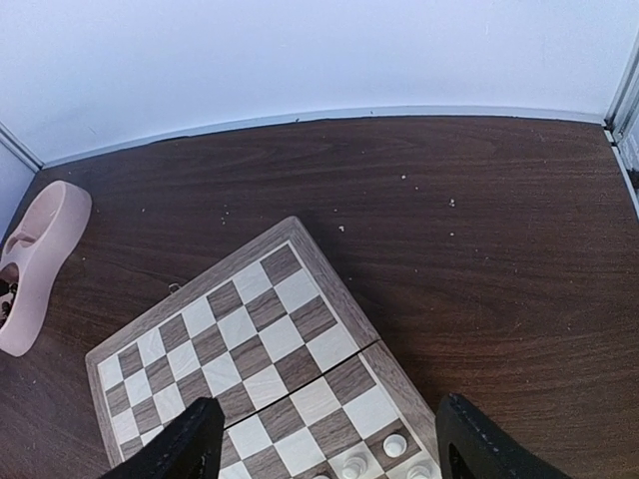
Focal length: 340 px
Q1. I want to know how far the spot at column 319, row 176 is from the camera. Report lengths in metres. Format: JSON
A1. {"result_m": 0.372}

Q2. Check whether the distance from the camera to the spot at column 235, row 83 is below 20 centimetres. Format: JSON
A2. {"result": false}

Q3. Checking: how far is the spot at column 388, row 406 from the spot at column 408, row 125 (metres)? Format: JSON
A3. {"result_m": 0.306}

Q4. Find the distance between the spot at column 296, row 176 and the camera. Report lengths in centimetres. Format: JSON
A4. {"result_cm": 38.0}

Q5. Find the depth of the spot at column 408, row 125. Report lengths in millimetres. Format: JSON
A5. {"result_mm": 381}

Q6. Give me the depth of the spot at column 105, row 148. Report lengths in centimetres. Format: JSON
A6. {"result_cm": 55.0}

